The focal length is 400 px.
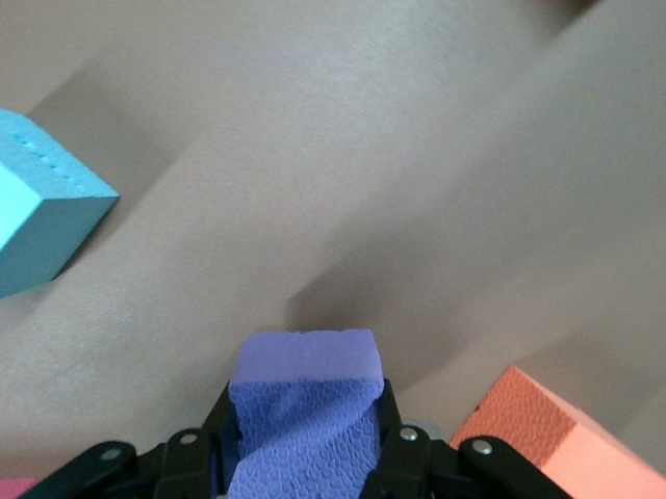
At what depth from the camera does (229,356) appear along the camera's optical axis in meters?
0.218

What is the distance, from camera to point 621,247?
0.721ft

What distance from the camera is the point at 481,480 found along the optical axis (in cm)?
9.8

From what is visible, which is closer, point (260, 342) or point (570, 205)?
point (260, 342)

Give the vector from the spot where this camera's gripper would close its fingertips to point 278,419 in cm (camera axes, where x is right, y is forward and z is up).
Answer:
(-0.9, -2.8, 0.3)

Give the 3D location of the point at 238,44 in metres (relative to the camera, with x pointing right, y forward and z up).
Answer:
(-0.047, 0.195, 0.101)

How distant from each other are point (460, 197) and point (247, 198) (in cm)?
11.1

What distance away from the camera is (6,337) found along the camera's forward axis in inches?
8.24

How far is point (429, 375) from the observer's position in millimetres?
226

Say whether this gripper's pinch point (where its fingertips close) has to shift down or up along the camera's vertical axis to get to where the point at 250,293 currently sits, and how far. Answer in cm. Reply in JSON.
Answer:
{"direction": "up", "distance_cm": 3.7}

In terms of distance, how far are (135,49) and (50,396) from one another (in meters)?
0.186

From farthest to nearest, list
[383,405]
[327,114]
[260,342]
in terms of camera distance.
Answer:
[327,114]
[260,342]
[383,405]

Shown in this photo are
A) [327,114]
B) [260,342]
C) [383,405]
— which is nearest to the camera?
[383,405]

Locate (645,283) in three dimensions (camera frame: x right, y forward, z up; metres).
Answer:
(0.174, 0.224, -0.018)

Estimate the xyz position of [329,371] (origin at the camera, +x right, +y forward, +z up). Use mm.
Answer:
(-2, 144, -43)

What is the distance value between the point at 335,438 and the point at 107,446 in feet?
0.227

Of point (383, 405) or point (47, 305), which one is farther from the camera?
point (47, 305)

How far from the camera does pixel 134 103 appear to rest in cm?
19.7

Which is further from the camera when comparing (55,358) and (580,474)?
(55,358)

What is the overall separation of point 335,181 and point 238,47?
3.16 inches

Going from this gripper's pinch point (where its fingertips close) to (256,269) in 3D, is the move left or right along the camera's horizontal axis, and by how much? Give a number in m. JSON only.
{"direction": "left", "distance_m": 0.031}

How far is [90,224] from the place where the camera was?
0.198m

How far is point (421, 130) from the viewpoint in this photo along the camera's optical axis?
0.674 ft

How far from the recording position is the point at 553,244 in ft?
0.714

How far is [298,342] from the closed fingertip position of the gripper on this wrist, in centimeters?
2.3

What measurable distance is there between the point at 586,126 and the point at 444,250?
0.098 meters

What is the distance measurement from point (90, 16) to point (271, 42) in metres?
0.086
